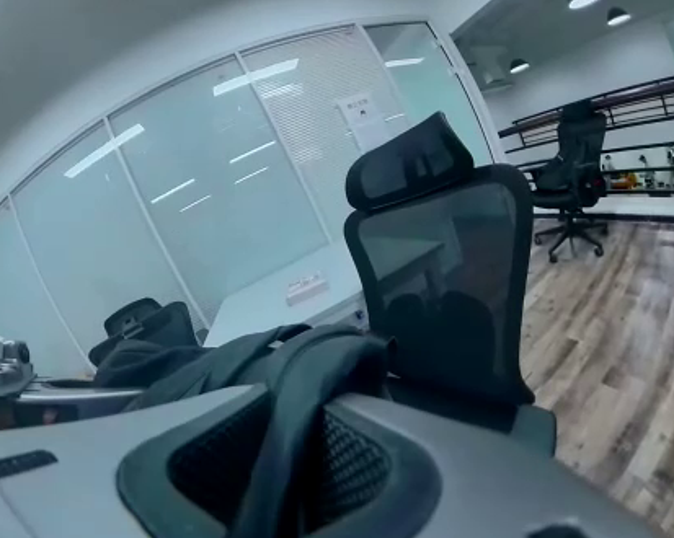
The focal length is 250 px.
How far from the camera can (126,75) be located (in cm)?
110.4

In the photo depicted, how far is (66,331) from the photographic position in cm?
118.6

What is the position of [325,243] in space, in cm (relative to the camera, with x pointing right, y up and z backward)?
(-8.0, 18.4, -178.6)

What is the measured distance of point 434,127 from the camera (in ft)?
1.601

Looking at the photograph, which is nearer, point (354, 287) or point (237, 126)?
point (354, 287)

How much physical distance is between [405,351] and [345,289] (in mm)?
290

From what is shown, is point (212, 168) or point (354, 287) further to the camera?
point (212, 168)

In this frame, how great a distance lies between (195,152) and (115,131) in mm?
662

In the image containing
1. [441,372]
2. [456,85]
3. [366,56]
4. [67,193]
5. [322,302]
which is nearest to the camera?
[441,372]

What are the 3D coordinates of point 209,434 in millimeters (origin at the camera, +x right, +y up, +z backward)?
(-37, -52, -61)

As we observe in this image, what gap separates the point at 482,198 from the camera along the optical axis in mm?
479

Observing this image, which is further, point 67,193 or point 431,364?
point 67,193

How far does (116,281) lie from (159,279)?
0.342m

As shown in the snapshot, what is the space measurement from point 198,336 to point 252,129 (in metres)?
1.528

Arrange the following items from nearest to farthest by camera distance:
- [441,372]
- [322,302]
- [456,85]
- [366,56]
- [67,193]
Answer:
[441,372]
[322,302]
[67,193]
[366,56]
[456,85]

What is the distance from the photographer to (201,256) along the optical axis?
4.960 ft

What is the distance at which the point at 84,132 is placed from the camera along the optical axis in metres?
1.067

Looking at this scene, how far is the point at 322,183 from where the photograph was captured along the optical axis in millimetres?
1725

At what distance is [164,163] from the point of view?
1336 mm

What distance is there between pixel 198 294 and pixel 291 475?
68.34 inches

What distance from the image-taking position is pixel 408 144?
0.571 metres

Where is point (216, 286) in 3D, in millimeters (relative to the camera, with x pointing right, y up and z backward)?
(-834, -122, -1571)

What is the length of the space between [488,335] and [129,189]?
6.659 feet
